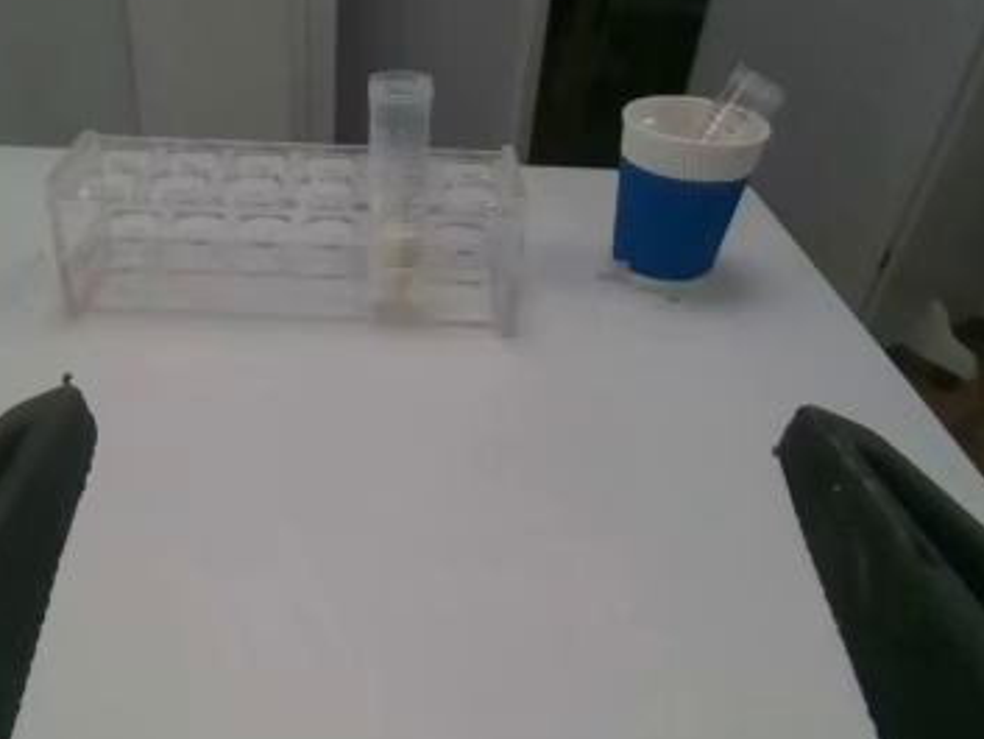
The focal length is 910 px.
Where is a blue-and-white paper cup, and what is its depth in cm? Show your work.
Position in the image: (681, 179)
Endpoints: (685, 279), (698, 98)
Size in the image = sqrt((698 - 685)^2 + (279 - 98)^2) = 181 px
Real size: about 10.3 cm
Depth = focal length * real size / size in the image = 910 * 10.3 / 181 = 51.8 cm
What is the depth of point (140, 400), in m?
0.425
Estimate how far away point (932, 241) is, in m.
1.580
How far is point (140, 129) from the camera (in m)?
1.395
